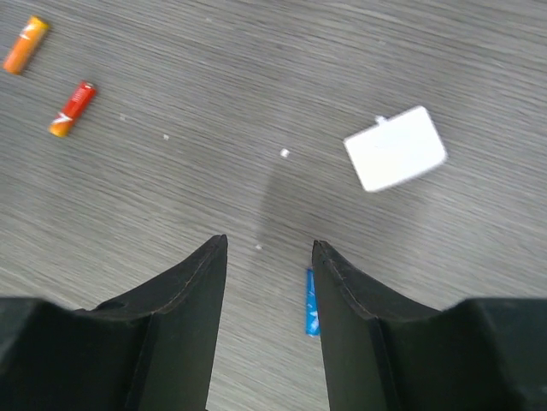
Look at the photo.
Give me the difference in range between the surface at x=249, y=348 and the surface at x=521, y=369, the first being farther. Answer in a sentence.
It's 7.7 in deeper.
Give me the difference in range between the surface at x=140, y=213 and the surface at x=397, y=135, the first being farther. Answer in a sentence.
It's 1.6 in deeper.
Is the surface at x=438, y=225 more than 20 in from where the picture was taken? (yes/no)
no
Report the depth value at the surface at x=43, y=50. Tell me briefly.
9.1 in, roughly.
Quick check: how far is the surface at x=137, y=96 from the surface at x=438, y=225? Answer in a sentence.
It comes to 8.2 in.
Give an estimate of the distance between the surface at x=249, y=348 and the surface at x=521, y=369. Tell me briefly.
Looks like 8.5 in.
